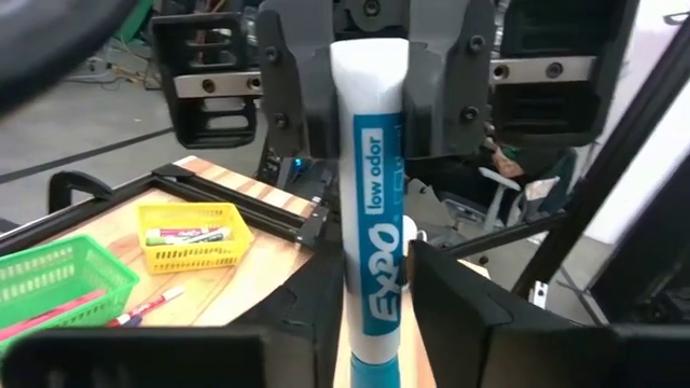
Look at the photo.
[request] Can you tell if the white marker seen at (x=371, y=216) is closer to the camera than the point at (x=142, y=101)?
[reply] yes
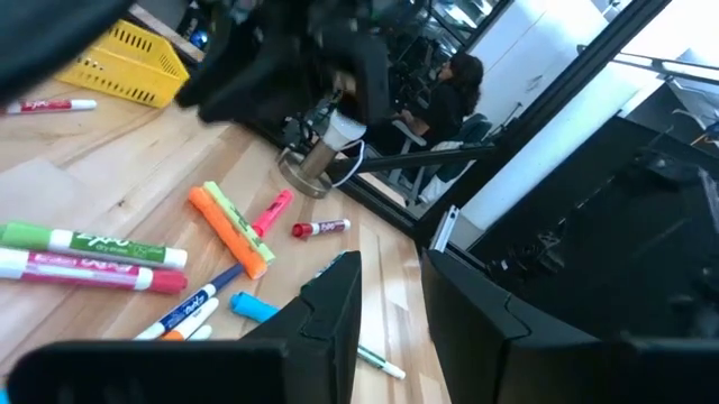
[request] Can you tell if the point at (x=657, y=58) is closer to the camera than the orange marker seen at (x=226, y=229)?
[reply] no
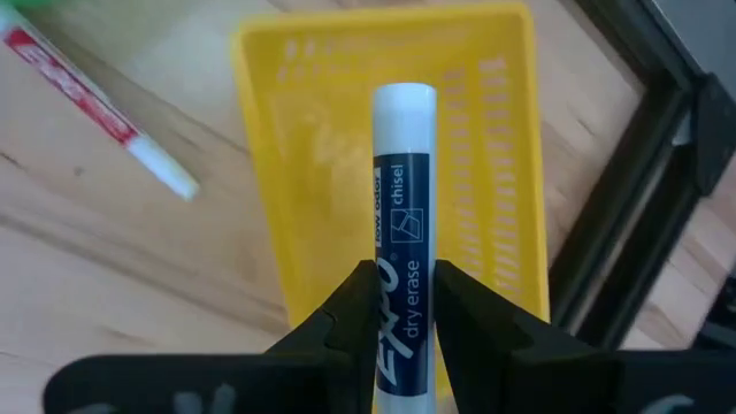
[request] Can you tell if the yellow basket seen at (x=344, y=137) is closer to the camera than the point at (x=43, y=56)?
[reply] no
